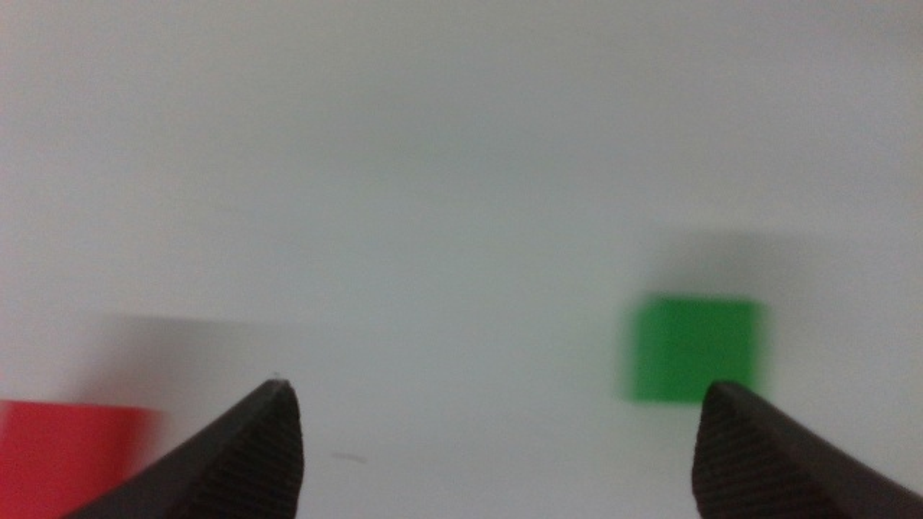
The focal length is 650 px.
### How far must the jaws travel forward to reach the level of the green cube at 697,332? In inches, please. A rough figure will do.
6 in

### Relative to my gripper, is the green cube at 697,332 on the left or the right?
Right

